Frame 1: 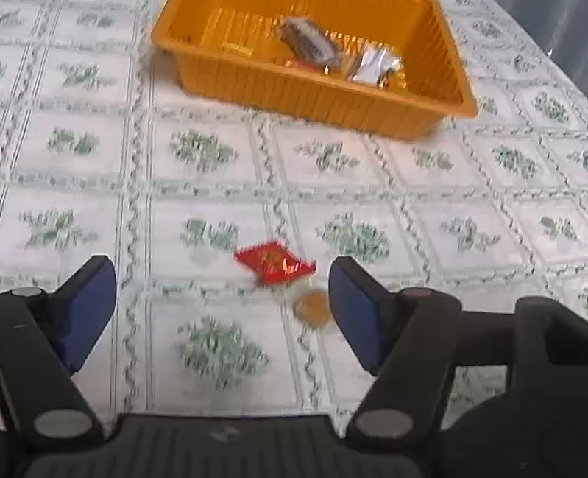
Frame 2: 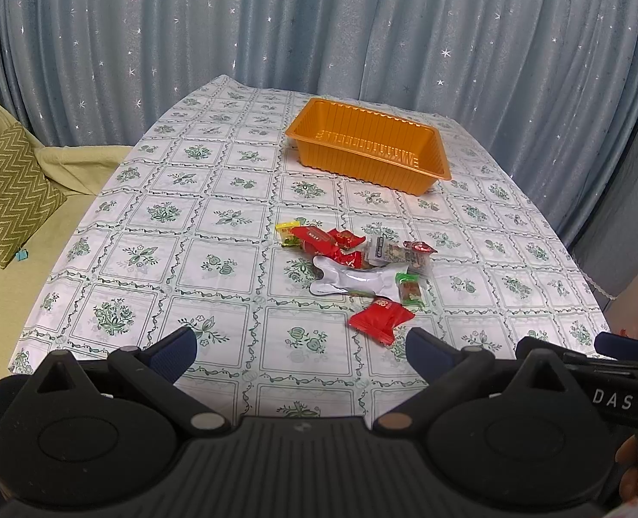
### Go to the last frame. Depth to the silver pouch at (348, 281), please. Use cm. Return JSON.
{"value_cm": 34.6}

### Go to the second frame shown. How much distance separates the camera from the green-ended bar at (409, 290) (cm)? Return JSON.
{"value_cm": 35.2}

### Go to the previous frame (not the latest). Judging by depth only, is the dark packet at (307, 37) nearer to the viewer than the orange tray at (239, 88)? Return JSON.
{"value": false}

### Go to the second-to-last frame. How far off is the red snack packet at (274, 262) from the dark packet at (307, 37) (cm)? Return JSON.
{"value_cm": 26.8}

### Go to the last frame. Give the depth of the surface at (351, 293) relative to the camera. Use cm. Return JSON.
{"value_cm": 35.1}

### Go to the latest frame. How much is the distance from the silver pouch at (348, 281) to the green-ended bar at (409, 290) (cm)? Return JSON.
{"value_cm": 7.2}

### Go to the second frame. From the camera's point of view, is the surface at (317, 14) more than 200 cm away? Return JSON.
{"value": false}

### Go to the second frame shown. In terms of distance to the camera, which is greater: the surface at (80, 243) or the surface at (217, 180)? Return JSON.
{"value": "surface at (217, 180)"}

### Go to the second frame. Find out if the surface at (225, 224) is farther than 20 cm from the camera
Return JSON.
{"value": true}

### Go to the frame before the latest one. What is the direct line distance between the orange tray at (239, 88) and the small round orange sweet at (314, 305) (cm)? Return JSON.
{"value_cm": 19.8}

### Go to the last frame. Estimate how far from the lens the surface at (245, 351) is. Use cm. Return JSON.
{"value_cm": 28.6}

